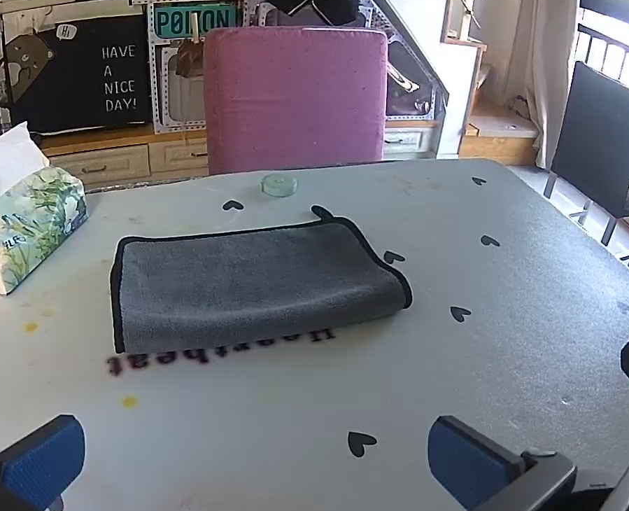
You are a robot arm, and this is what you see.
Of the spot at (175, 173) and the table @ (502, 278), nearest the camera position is the table @ (502, 278).
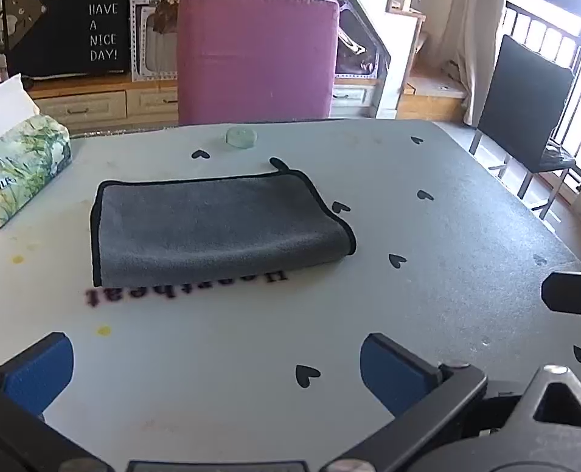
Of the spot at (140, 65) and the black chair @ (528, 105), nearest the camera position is the black chair @ (528, 105).
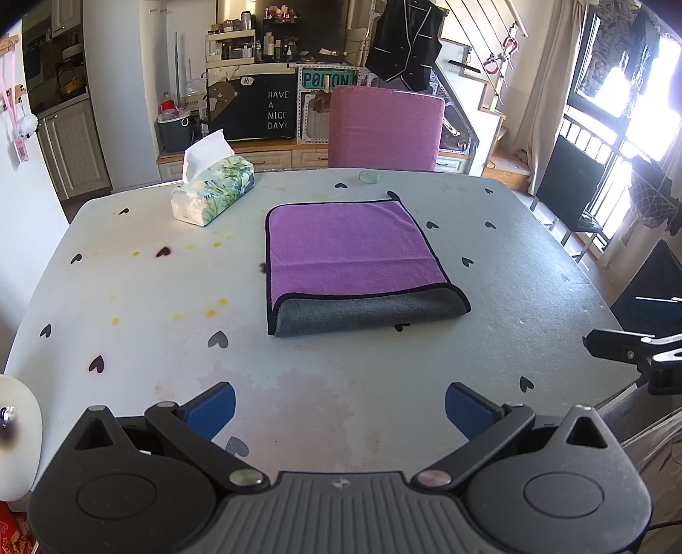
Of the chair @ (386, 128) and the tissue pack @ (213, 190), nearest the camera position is the tissue pack.
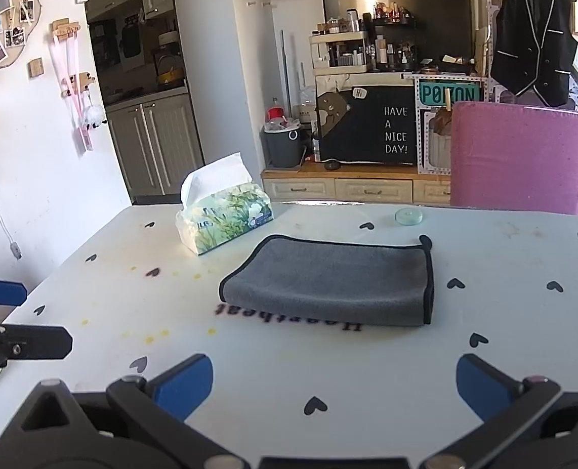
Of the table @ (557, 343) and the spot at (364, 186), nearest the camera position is the table @ (557, 343).
